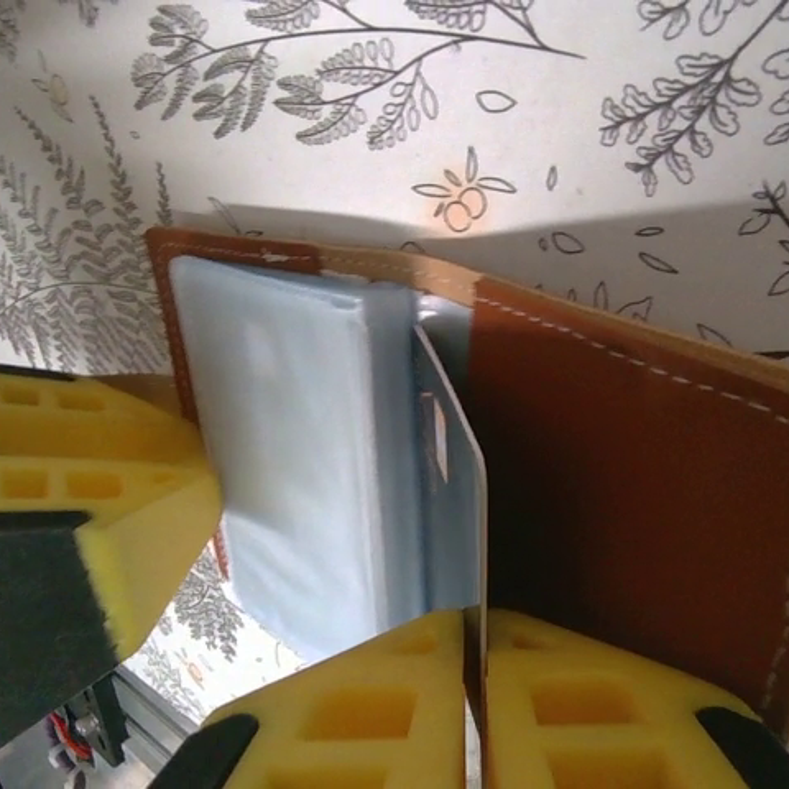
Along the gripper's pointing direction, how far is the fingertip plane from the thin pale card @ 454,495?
1.5 cm
